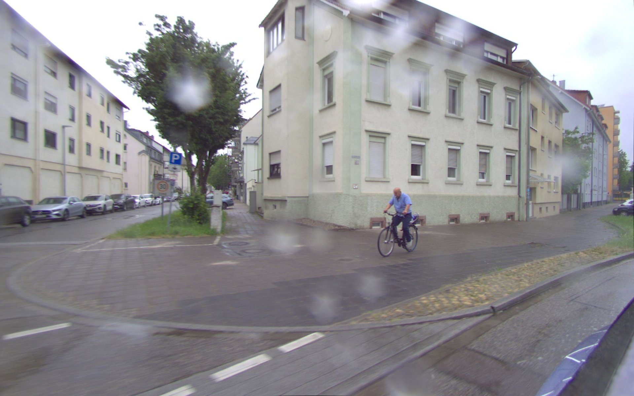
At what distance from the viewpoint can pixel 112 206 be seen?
27.2 meters

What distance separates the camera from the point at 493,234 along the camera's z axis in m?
12.6

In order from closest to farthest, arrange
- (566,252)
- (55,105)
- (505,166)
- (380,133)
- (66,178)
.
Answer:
(566,252)
(380,133)
(505,166)
(55,105)
(66,178)

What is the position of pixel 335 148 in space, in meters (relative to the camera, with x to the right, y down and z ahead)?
(1.05, -2.04, 15.04)

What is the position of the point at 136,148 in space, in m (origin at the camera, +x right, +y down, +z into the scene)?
(-30.30, -7.49, 56.49)

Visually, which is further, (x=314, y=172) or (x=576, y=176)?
(x=576, y=176)

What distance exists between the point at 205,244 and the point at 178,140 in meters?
6.55

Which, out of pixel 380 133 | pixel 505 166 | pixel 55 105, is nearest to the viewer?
pixel 380 133

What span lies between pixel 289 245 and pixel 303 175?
7.95 m

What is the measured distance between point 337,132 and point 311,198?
3.75 m

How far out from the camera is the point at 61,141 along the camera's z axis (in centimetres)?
2749

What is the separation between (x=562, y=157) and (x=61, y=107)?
43.1m

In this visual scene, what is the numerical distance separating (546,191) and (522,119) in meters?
7.04

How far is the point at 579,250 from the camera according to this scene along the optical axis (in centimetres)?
849

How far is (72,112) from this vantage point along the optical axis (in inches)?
1173

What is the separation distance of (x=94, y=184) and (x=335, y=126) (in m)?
31.3

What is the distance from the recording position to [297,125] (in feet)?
54.9

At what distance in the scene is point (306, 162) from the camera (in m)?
17.0

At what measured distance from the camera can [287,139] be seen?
16542 millimetres

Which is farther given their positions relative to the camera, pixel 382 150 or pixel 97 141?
pixel 97 141

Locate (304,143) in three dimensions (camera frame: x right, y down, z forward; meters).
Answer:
(-0.43, -2.55, 16.96)

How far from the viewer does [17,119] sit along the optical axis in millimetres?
21847
